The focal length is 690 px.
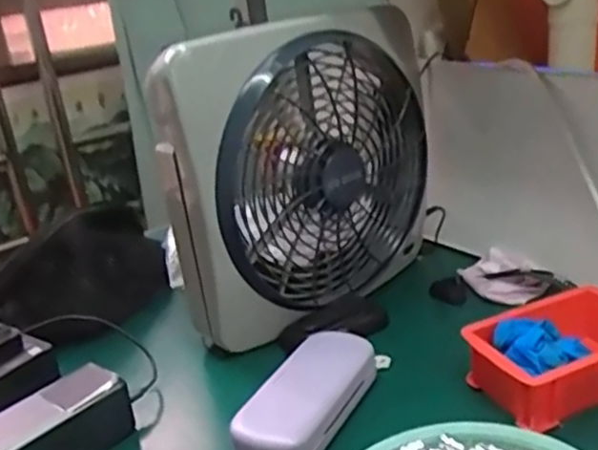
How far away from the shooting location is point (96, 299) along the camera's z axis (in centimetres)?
93.9

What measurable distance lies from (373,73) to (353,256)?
0.638 ft

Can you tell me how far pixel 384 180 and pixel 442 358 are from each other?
193mm

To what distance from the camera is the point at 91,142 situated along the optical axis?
195.9 centimetres

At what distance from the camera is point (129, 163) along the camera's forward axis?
81.50 inches

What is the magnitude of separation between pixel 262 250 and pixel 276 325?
0.266 ft

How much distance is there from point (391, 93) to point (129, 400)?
0.397 meters

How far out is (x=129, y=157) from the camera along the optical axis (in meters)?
2.073

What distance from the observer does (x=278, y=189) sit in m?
0.647

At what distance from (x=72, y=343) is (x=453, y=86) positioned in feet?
1.655

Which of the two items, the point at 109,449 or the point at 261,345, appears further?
the point at 261,345

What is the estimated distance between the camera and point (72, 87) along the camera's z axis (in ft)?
6.067

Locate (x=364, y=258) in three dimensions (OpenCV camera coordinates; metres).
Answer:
(0.073, 0.037, 0.763)

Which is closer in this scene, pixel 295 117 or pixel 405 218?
pixel 295 117

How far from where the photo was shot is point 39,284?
2.746 ft

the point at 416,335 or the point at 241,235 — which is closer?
the point at 241,235

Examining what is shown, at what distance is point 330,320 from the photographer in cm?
69.1

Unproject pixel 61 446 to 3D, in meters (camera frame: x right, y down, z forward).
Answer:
(-0.183, 0.171, 0.541)

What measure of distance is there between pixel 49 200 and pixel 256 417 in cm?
153.0

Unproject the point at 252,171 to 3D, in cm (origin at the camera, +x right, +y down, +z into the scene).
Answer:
(-4.1, -4.7, 62.5)

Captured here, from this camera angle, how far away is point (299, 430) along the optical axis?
51.2 centimetres

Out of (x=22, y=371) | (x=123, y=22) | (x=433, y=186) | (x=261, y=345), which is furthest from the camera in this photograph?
(x=123, y=22)

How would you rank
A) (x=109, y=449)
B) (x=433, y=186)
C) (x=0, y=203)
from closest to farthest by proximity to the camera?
1. (x=109, y=449)
2. (x=433, y=186)
3. (x=0, y=203)
